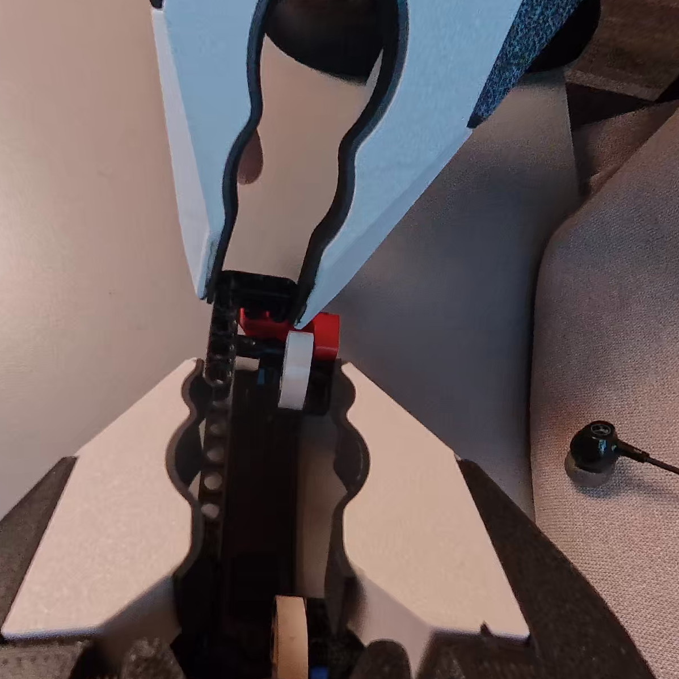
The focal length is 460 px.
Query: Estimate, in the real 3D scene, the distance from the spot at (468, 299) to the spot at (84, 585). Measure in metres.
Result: 0.177
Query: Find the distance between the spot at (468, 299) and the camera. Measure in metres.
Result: 0.203
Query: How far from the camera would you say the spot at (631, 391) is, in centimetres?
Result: 15.9
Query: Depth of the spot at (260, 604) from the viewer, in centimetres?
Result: 11.8
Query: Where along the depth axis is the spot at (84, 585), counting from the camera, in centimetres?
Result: 5.8
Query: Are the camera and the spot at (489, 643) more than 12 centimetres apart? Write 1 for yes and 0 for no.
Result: 0
